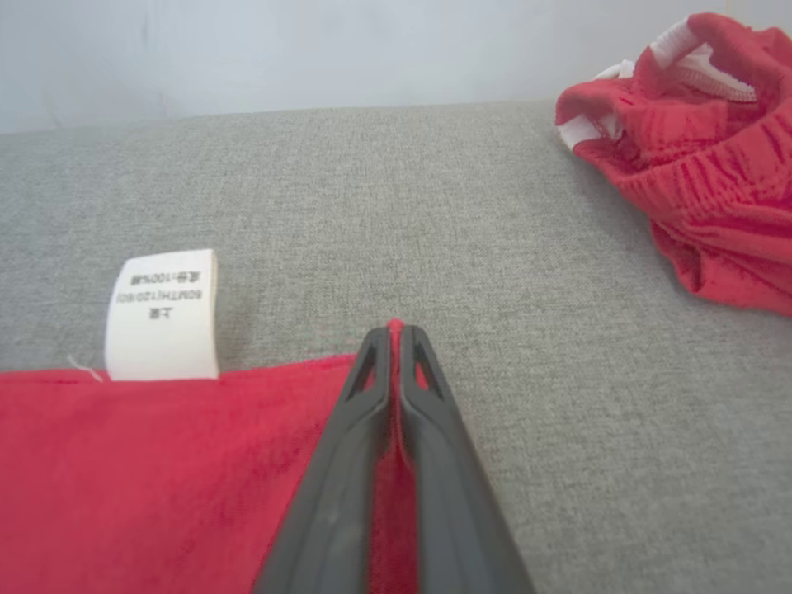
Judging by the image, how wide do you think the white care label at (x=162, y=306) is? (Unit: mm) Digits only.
24
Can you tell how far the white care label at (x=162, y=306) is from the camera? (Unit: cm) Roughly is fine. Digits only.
10
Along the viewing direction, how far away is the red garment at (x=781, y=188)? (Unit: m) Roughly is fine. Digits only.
0.11
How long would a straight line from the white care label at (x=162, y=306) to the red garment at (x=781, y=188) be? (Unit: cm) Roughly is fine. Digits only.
17
